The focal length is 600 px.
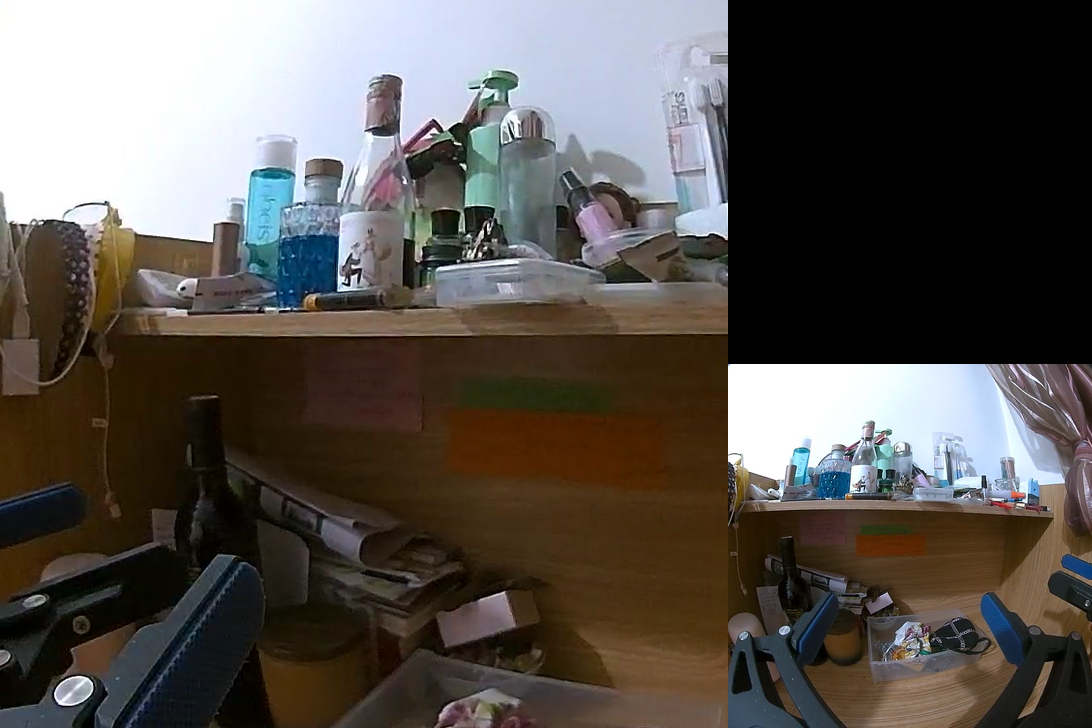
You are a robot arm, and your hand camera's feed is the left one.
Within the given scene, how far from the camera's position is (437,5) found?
1.858 feet

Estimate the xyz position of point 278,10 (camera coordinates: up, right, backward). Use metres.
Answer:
(0.471, -0.141, -0.707)

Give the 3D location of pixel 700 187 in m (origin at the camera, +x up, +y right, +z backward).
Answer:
(0.137, 0.243, -0.382)

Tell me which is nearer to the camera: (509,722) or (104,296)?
(509,722)

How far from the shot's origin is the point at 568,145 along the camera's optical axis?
494 millimetres

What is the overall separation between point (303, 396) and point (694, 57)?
50.8 cm

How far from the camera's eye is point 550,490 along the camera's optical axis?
19.68 inches

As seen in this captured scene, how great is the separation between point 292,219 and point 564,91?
282 mm

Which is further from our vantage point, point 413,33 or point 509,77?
point 413,33

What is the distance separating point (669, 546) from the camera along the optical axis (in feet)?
1.433

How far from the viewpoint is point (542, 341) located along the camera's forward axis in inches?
19.62

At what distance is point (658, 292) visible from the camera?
25.1 cm

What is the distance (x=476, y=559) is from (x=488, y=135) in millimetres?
385

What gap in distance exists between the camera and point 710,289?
238mm

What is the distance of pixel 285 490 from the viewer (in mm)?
508

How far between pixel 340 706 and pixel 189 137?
2.448 ft

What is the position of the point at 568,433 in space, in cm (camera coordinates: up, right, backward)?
(-6.0, 17.4, -48.8)

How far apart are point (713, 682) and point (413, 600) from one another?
0.283 metres

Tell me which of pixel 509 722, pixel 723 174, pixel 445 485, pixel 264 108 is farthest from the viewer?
pixel 264 108

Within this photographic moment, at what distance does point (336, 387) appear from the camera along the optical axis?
24.91 inches

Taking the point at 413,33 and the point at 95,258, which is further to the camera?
the point at 413,33

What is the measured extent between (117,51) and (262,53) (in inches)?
17.98

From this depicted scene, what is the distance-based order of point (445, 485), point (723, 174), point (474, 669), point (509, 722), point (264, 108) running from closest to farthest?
1. point (509, 722)
2. point (723, 174)
3. point (474, 669)
4. point (445, 485)
5. point (264, 108)
